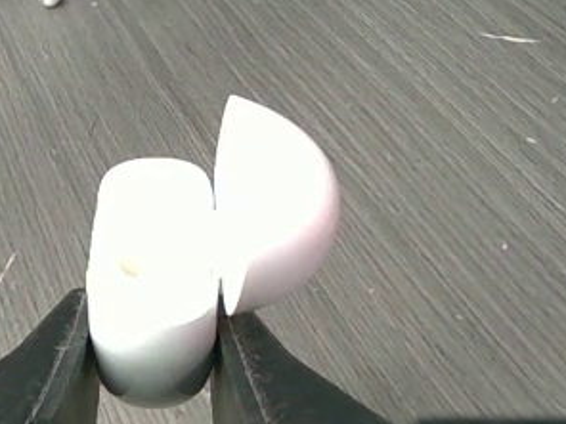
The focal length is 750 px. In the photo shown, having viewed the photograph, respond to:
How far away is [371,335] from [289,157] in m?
0.177

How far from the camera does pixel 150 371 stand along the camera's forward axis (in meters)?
0.111

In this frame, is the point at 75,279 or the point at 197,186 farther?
the point at 75,279

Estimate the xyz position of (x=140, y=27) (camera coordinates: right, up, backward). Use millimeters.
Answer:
(-77, 100, -402)

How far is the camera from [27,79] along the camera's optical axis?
1.280 feet

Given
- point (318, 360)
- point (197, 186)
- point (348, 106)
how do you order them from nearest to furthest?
point (197, 186) < point (318, 360) < point (348, 106)

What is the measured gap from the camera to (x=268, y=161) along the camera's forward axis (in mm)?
117

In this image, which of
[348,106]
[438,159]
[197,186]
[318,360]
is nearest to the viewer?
[197,186]

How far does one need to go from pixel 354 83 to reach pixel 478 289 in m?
0.118

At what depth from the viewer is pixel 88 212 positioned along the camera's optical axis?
332 millimetres

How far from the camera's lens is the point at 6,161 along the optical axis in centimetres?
35.7

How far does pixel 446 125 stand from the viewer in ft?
1.105

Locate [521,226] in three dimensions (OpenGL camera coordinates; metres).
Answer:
(0.090, -0.006, -0.304)

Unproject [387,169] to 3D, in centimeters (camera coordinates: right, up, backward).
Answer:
(4.3, 1.8, -32.7)

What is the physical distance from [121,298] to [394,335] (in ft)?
0.617

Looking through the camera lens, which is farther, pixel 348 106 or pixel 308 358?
pixel 348 106

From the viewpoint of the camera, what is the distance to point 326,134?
1.122ft

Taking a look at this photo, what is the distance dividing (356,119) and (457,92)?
0.149 ft

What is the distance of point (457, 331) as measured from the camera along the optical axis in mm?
281

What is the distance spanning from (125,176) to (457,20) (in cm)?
27.8

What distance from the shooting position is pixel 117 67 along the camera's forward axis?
0.386 metres

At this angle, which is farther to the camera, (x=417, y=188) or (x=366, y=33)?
(x=366, y=33)

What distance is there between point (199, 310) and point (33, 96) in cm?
30.5
